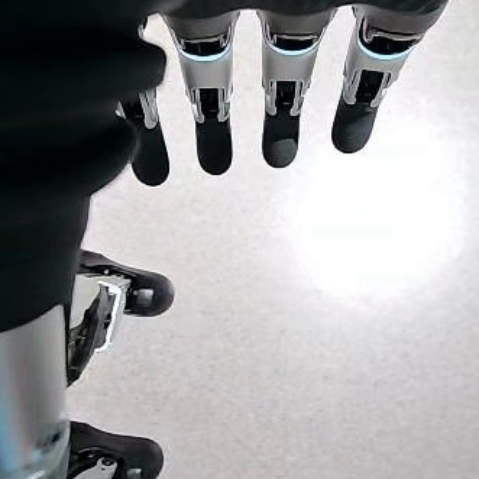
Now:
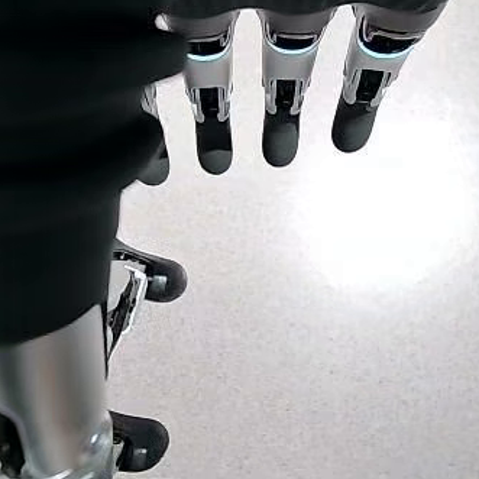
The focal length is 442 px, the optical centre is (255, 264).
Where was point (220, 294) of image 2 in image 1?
[208, 304]
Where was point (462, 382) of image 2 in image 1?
[458, 380]
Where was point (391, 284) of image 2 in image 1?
[379, 284]
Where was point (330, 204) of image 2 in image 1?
[313, 208]
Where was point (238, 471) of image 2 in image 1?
out of view
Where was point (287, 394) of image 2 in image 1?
[282, 402]
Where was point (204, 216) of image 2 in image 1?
[188, 226]
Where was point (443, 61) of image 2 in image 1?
[415, 61]
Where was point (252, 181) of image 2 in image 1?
[234, 189]
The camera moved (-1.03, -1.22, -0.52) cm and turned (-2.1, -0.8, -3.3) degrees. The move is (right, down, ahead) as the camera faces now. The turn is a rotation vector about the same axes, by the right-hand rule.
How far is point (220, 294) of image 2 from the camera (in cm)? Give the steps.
Match in image 1: (208, 304)
Lens distortion: small
Without the rotation = (208, 304) rotated by (2.1, 0.8, 3.3) degrees = (213, 285)
Shift in y = 285 − 294 = -9 px, too small to triangulate
Depth by eye ≈ 59.9 cm
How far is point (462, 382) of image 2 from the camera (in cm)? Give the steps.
Match in image 1: (458, 380)
Lens distortion: small
Without the rotation = (458, 380) rotated by (2.1, 0.8, 3.3) degrees = (457, 375)
Shift in y = 375 − 382 = -7 px, too small to triangulate
Depth by eye ≈ 62.0 cm
